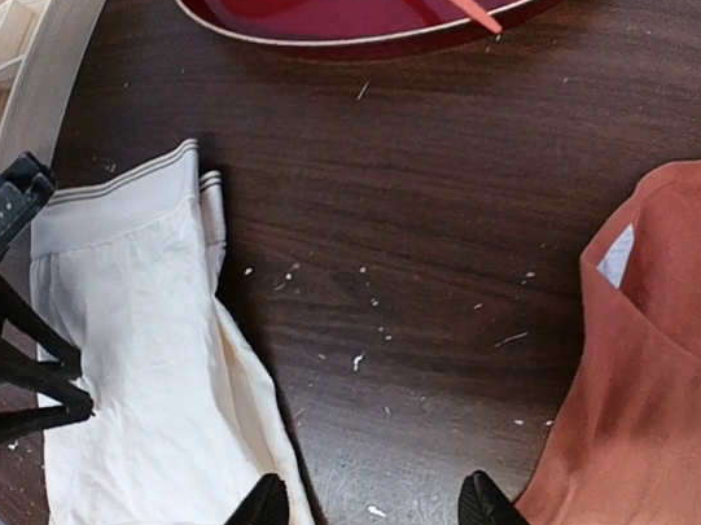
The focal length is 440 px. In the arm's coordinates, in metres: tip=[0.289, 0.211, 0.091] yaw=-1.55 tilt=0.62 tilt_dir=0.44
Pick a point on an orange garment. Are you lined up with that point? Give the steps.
Orange garment: at (652, 481)
Going straight down, the gripper lands at: (430, 420)
Gap right in the image ≈ 0.093 m
Gap up in the image ≈ -0.030 m
Image right, in the arm's axes = (cos(yaw), sin(yaw)) = (cos(-1.55), sin(-1.55)) = (0.021, -1.000)
Image up, in the arm's axes = (-sin(yaw), cos(yaw)) = (1.000, 0.021)
Move = gap right · image right + gap up · image up = 0.093 · (0.021, -1.000) + (-0.030) · (1.000, 0.021) = (-0.028, -0.094) m
Target = tip + move = (0.289, 0.211) + (-0.028, -0.094) = (0.261, 0.117) m
Distance to move = √((-0.028)² + (-0.094)²) = 0.098 m
Lined up (within 0.02 m)? 0.098 ≥ 0.02, so no
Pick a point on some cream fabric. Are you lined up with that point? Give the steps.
Cream fabric: at (145, 478)
Going straight down, the gripper lands at: (430, 420)
Gap right in the image ≈ -0.154 m
Gap up in the image ≈ -0.046 m
Image right, in the arm's axes = (cos(yaw), sin(yaw)) = (cos(-1.55), sin(-1.55)) = (0.021, -1.000)
Image up, in the arm's axes = (-sin(yaw), cos(yaw)) = (1.000, 0.021)
Move = gap right · image right + gap up · image up = -0.154 · (0.021, -1.000) + (-0.046) · (1.000, 0.021) = (-0.049, 0.153) m
Target = tip + move = (0.289, 0.211) + (-0.049, 0.153) = (0.240, 0.364) m
Distance to move = √((-0.049)² + 0.153²) = 0.161 m
Lined up (within 0.02 m)? 0.161 ≥ 0.02, so no
